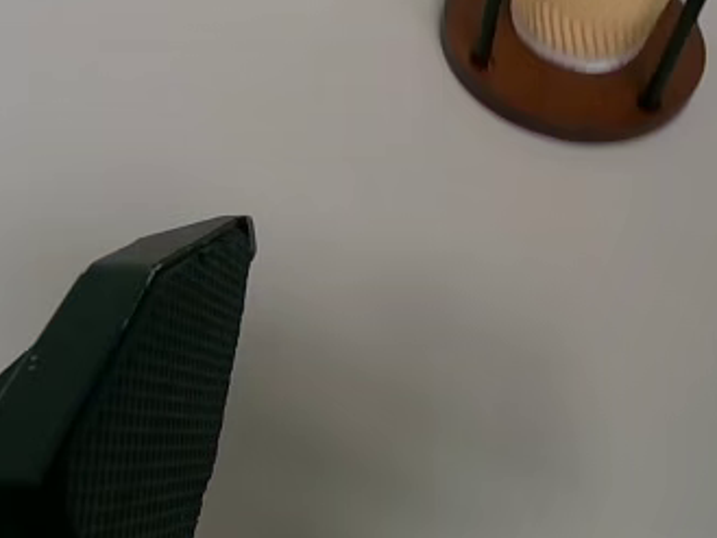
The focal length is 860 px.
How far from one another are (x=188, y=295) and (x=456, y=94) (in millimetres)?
241

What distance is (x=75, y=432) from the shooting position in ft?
0.21

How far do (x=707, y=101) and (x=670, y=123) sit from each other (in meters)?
0.02

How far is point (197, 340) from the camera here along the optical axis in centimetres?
8.7

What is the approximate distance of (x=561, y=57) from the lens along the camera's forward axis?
301 mm

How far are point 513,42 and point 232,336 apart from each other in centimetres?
23.9

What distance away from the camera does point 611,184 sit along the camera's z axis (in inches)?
11.49

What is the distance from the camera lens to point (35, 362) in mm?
70

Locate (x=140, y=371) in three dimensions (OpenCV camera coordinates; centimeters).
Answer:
(-1.8, 0.8, 7.4)

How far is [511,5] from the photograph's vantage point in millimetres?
310

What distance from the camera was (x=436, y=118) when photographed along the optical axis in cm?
30.5

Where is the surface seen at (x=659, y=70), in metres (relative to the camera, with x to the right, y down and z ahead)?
(0.102, -0.067, 0.279)

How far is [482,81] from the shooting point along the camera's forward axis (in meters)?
0.30

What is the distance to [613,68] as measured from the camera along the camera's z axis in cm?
30.4

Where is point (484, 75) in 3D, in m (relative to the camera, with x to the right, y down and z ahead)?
(0.045, -0.070, 0.301)
